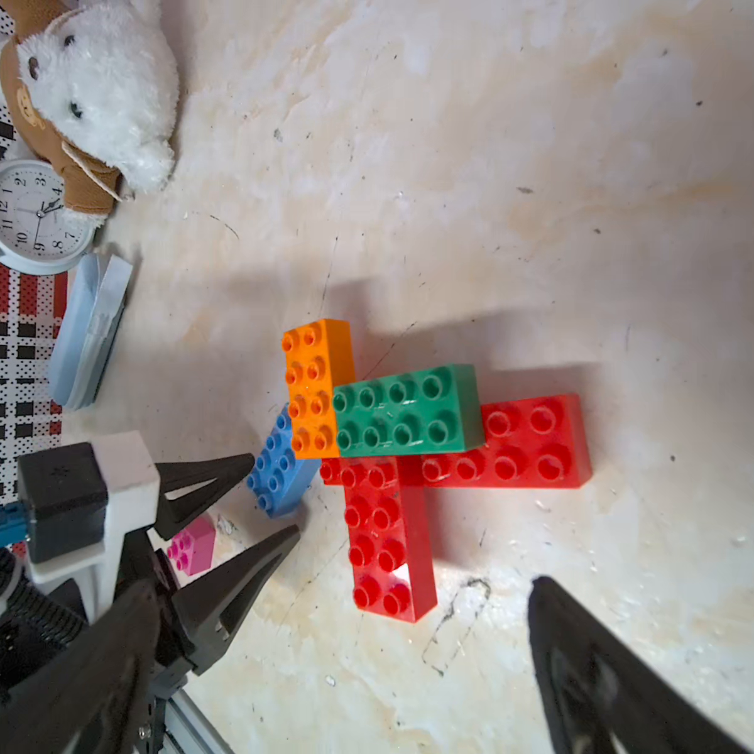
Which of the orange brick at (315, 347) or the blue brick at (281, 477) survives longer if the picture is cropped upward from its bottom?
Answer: The orange brick.
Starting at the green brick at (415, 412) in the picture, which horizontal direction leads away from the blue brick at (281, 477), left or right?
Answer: Right.
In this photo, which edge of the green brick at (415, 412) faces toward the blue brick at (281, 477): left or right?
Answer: Left.
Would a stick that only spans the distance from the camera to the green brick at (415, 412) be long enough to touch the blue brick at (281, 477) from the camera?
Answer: No.
